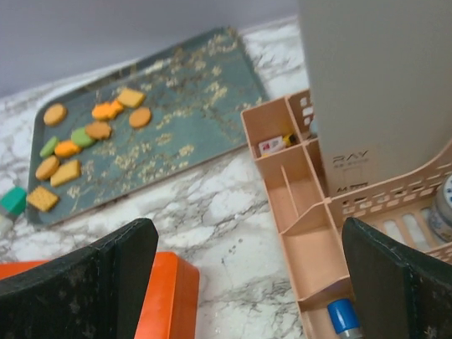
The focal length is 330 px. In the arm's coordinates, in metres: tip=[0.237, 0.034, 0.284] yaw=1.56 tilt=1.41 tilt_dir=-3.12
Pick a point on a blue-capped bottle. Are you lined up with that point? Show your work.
Blue-capped bottle: at (344, 316)
Spot straight below the gripper: (311, 317)
Offset right in the picture ≈ 0.036 m
Offset up in the picture ≈ -0.004 m
Picture right, in the arm's axes = (cos(yaw), sin(yaw)) = (cos(1.56), sin(1.56)) = (0.011, 1.000)
Picture up, in the arm's axes = (-sin(yaw), cos(yaw)) = (-1.000, 0.011)
Move = offset right × picture right + offset up × picture up = 0.036 × (0.011, 1.000) + (-0.004) × (-1.000, 0.011) = (0.004, 0.036) m
New position = tip + move = (0.237, 0.034) + (0.004, 0.036) = (0.241, 0.070) m
Length of the move = √(0.004² + 0.036²) = 0.036 m
Lined up (within 0.02 m)? 0.036 ≥ 0.02, so no
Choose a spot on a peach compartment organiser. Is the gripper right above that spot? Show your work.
Peach compartment organiser: at (310, 232)
Spot straight below the gripper: (311, 317)
Offset right in the picture ≈ 0.010 m
Offset up in the picture ≈ 0.093 m
Picture right, in the arm's axes = (cos(yaw), sin(yaw)) = (cos(1.56), sin(1.56)) = (0.011, 1.000)
Picture up, in the arm's axes = (-sin(yaw), cos(yaw)) = (-1.000, 0.011)
Move = offset right × picture right + offset up × picture up = 0.010 × (0.011, 1.000) + 0.093 × (-1.000, 0.011) = (-0.093, 0.011) m
New position = tip + move = (0.237, 0.034) + (-0.093, 0.011) = (0.144, 0.045) m
Length of the move = √((-0.093)² + 0.011²) = 0.094 m
Lined up (within 0.02 m)? 0.094 ≥ 0.02, so no
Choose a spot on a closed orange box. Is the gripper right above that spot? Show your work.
Closed orange box: at (168, 316)
Spot straight below the gripper: (311, 317)
Offset right in the picture ≈ -0.147 m
Offset up in the picture ≈ -0.002 m
Picture right, in the arm's axes = (cos(yaw), sin(yaw)) = (cos(1.56), sin(1.56)) = (0.011, 1.000)
Picture up, in the arm's axes = (-sin(yaw), cos(yaw)) = (-1.000, 0.011)
Move = offset right × picture right + offset up × picture up = -0.147 × (0.011, 1.000) + (-0.002) × (-1.000, 0.011) = (0.000, -0.147) m
New position = tip + move = (0.237, 0.034) + (0.000, -0.147) = (0.237, -0.113) m
Length of the move = √(0.000² + (-0.147)²) = 0.147 m
Lined up (within 0.02 m)? 0.147 ≥ 0.02, so no
